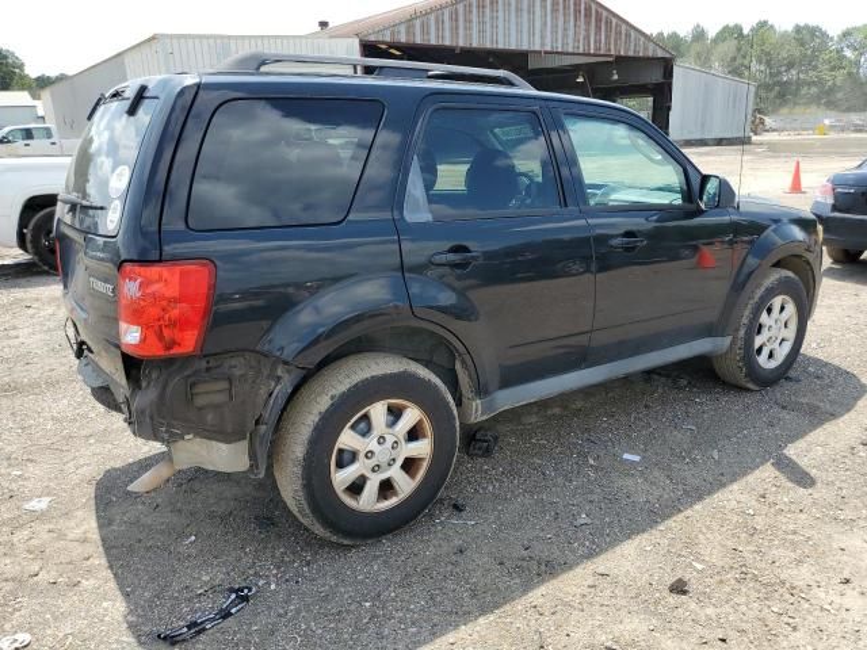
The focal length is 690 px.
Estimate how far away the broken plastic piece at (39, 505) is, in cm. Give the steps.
Edges: (23, 506), (51, 502)
Actual size: about 13.5 cm
Size in pixels = sqrt((51 - 23)^2 + (506 - 502)^2) = 28 px
Depth = focal length * actual size / size in pixels = 690 * 13.5 / 28 = 332.7 cm
